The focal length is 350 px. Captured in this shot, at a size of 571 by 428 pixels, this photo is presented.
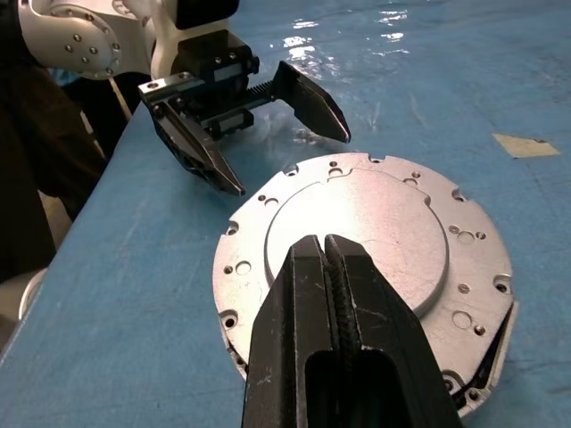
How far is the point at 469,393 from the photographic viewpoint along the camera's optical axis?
8.4 cm

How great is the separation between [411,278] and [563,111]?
234 millimetres

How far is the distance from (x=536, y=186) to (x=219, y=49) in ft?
0.65

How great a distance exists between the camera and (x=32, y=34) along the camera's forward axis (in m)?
0.25

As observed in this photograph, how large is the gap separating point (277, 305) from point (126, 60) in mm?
269

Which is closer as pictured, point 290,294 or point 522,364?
point 290,294

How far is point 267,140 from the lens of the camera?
0.26 m

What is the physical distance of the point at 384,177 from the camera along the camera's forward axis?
0.411 feet

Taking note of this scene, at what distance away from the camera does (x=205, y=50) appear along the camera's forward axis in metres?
0.21

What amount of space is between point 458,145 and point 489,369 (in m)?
0.18

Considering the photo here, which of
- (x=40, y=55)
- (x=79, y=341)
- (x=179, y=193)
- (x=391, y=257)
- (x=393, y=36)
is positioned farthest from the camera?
(x=393, y=36)

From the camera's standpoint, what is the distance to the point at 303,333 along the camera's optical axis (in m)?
0.06

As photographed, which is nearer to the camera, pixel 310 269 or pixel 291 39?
pixel 310 269

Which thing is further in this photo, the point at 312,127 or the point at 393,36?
the point at 393,36

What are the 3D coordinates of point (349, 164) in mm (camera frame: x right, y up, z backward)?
(27, 19, -139)

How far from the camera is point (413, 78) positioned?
12.20 inches

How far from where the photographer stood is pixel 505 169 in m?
0.20

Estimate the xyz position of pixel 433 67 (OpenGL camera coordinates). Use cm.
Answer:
(14.2, 13.5, -32.1)

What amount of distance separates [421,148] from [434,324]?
16.5 centimetres

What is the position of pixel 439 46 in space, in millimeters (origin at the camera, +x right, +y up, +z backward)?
(163, 170, -354)

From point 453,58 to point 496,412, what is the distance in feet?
1.04

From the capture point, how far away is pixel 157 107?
0.649 ft

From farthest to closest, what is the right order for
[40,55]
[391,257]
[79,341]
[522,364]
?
[40,55], [79,341], [522,364], [391,257]
